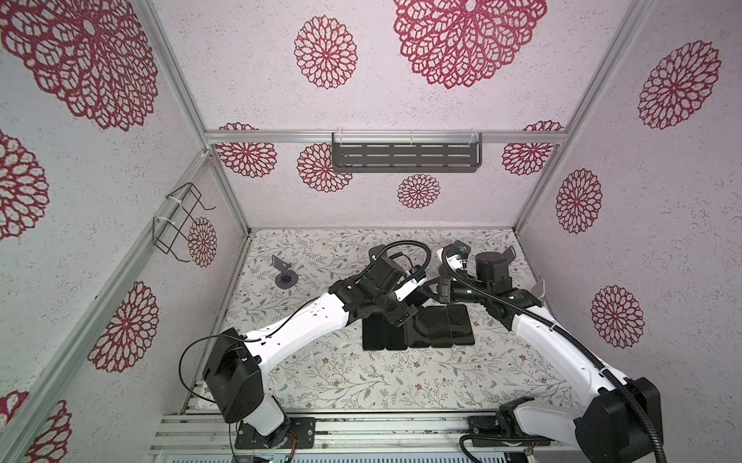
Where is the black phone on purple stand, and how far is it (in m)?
(373, 333), 0.925 m
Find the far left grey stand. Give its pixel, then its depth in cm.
(287, 278), 106.4 cm
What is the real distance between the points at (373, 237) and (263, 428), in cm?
79.6
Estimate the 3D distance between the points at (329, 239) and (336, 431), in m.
0.699
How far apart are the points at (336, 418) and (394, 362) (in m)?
0.225
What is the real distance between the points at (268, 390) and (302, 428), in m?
0.150
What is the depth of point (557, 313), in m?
1.040
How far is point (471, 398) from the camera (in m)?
0.814
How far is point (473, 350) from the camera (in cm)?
90.2
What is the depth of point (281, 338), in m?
0.465
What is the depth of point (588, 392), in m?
0.434
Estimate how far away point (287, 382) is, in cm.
84.1
